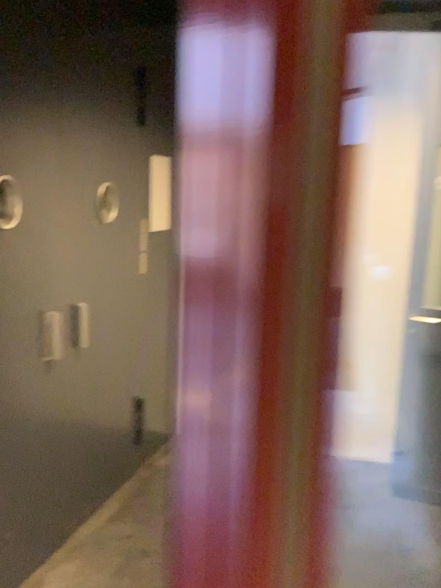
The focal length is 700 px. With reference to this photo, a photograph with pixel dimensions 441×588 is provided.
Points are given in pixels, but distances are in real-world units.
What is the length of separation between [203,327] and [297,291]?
43 mm

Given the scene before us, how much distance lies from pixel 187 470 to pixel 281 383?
6 cm

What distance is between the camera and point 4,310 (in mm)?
2632

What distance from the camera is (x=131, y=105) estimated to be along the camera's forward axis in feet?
12.1

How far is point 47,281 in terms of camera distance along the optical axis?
116 inches

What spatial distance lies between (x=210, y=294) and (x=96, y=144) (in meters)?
3.17

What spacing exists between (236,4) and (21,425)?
2736 mm

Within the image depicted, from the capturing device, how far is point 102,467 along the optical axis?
3625mm

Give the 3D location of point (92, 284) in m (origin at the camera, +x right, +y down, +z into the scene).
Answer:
(-0.62, -0.04, 3.39)

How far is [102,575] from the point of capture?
2897 millimetres

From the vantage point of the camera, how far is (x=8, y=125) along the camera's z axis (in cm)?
259

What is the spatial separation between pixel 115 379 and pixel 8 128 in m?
1.59

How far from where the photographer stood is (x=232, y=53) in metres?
0.27

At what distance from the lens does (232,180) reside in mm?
285

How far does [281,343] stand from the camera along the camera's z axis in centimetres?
30

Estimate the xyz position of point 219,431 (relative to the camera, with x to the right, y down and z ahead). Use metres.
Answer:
(0.00, 0.06, 0.30)

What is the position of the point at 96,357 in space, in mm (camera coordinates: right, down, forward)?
(-626, 316, 3482)
